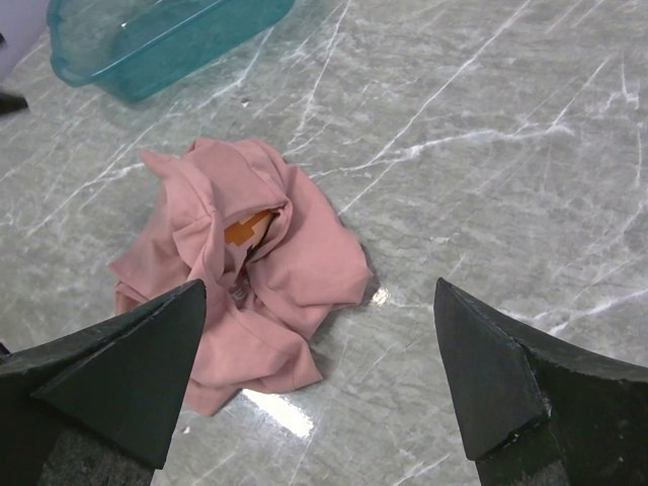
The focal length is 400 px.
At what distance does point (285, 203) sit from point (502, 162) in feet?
0.71

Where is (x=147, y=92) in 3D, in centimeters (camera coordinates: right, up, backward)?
(-26.0, 20.9, -55.8)

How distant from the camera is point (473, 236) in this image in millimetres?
372

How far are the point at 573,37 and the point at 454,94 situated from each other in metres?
0.13

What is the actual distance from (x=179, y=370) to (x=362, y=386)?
257mm

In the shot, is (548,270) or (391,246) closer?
(548,270)

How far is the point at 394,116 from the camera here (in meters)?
0.44

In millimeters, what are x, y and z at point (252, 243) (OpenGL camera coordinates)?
(-75, -2, -380)

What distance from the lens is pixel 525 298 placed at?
0.34 metres

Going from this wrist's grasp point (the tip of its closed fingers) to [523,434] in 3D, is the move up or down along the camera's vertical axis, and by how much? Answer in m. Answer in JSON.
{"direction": "down", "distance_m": 0.021}

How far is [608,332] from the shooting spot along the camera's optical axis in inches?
12.43

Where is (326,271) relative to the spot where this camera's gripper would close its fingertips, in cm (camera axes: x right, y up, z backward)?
(0.1, -0.9, -21.0)

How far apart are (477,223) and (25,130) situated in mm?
692

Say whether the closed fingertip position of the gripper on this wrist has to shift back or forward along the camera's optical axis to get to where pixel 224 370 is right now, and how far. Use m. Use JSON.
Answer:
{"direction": "forward", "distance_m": 0.191}

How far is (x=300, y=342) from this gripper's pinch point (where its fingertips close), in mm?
206

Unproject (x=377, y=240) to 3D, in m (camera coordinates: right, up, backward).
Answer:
(0.045, 0.001, -0.397)

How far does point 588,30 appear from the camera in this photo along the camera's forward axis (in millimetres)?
411

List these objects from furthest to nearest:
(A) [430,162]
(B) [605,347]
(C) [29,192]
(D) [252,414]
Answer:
(C) [29,192]
(A) [430,162]
(D) [252,414]
(B) [605,347]

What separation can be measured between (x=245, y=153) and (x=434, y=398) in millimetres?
298

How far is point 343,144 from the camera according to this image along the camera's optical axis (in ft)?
1.47

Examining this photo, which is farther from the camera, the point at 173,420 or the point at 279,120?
the point at 279,120

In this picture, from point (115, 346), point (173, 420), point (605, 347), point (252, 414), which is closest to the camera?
point (115, 346)

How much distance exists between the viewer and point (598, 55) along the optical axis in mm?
398

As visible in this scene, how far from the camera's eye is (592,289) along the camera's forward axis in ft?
1.08

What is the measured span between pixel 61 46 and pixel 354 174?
1.483 ft

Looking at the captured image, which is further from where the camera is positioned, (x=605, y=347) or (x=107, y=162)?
(x=107, y=162)

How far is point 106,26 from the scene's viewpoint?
2.168 feet
